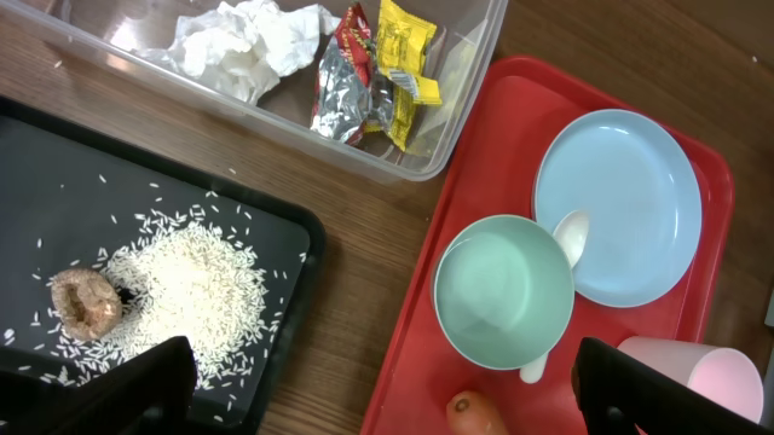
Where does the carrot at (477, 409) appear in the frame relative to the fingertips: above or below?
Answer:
Below
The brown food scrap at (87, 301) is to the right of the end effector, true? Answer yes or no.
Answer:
No
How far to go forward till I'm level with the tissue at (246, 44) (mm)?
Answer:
218 mm
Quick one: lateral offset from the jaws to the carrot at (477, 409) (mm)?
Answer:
Right: 71 mm
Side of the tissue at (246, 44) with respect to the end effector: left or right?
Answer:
Left
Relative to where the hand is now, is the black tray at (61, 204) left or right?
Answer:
Left
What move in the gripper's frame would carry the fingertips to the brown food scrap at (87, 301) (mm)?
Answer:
Left: 202 mm, down: 94 mm, forward: 139 mm
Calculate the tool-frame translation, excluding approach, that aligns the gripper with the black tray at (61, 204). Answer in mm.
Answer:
Left: 237 mm, down: 43 mm
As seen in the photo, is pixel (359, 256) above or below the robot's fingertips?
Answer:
Above
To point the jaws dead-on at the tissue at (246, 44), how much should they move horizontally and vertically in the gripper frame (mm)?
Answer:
Left: 96 mm, up: 62 mm
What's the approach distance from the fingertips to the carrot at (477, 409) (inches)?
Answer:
5.5 in
